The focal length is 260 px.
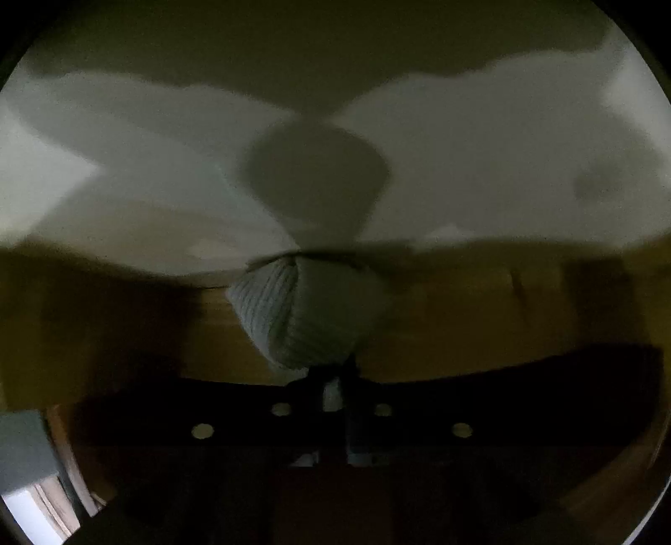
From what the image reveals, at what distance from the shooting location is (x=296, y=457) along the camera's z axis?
0.059m
